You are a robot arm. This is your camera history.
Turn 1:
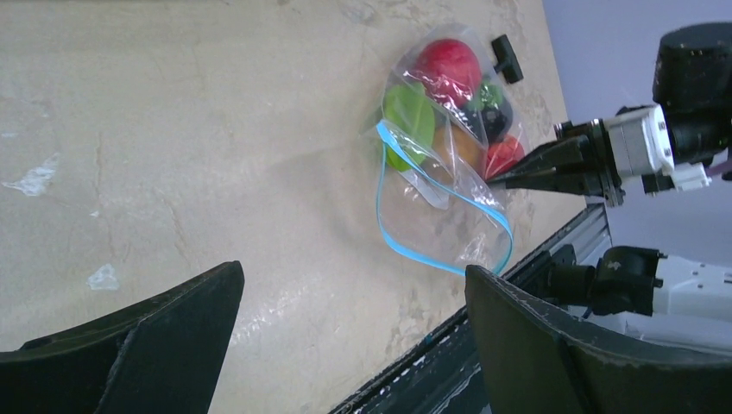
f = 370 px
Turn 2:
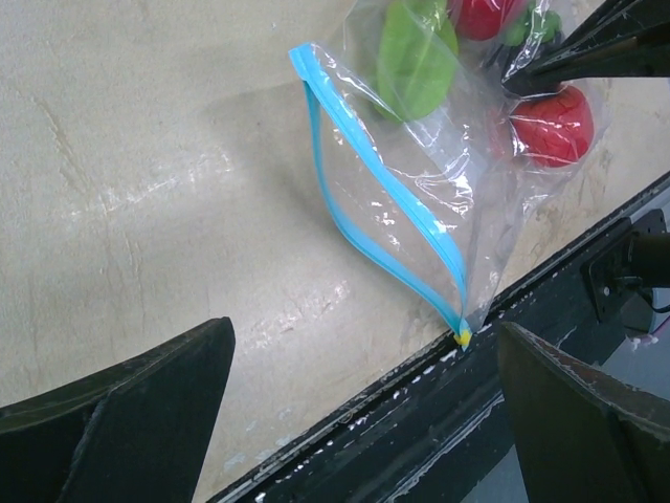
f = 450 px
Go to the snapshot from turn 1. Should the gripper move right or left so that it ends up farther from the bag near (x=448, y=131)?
left
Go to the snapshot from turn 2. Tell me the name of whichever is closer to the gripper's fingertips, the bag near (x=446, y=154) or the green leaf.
green leaf
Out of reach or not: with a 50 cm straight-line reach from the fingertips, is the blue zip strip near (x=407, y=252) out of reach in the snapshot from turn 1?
No
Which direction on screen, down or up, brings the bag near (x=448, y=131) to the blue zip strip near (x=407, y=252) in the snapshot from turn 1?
down
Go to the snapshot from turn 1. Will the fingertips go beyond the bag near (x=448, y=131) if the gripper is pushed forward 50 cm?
Yes
